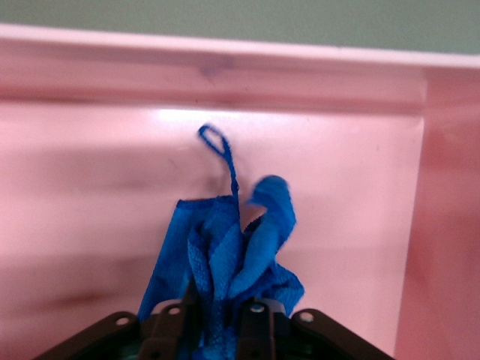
How do I reposition the tool tip sideways and up or down so it's aimed at the pink bin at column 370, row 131? In inches, please.
Answer: About 3.8 inches to the right and 3.5 inches up.
how far till the fingertips are even with the pink bin
In inches, please.
Answer: 1.4 inches forward.
